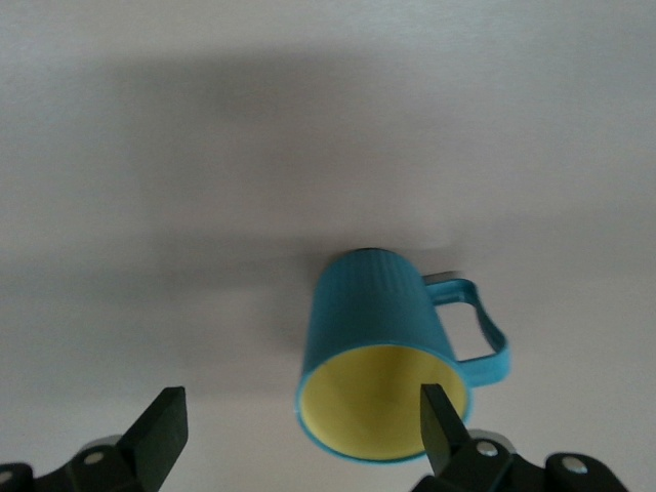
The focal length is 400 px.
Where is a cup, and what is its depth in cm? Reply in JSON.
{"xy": [379, 343], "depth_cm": 17.0}
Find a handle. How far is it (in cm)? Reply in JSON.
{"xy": [486, 369], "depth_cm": 19.1}
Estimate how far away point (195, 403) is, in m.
0.32
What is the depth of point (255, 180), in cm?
23.4
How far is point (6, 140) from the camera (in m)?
0.23
